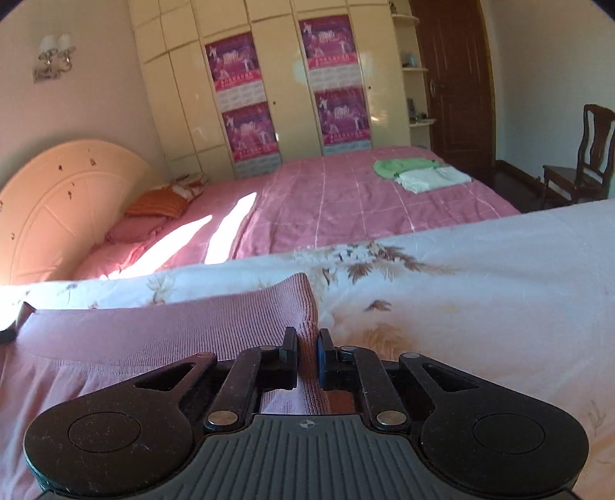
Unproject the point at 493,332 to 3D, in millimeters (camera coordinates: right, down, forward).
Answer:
(137, 49, 176)

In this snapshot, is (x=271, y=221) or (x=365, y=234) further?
(x=271, y=221)

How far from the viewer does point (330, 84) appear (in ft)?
6.177

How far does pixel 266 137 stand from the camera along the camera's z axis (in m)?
2.123

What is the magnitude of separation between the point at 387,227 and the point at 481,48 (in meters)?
2.787

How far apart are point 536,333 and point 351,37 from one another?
7.632 ft

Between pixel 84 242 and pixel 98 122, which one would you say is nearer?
pixel 84 242

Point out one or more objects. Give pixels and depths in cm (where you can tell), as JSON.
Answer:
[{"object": "folded green cloth", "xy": [404, 166], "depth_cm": 121.4}, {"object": "wooden chair", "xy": [588, 162]}, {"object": "pink checked bedspread", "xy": [327, 200], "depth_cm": 108.2}, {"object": "headboard", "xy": [58, 200]}, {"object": "wardrobe", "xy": [192, 96], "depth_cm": 190.0}, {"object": "folded white cloth", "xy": [431, 180], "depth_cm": 102.7}]

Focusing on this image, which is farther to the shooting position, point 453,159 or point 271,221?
point 453,159

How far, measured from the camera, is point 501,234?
0.266 metres

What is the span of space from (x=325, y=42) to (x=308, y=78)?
33.0 cm

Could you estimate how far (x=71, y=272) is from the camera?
1.095 metres

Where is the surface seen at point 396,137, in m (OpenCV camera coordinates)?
(0.729, -1.050, 2.100)

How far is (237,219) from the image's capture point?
1256 millimetres

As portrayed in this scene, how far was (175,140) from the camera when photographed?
2100 millimetres

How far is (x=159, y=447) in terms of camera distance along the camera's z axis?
0.044 m

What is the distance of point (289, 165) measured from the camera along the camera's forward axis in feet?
5.503

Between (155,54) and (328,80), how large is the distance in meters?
1.461
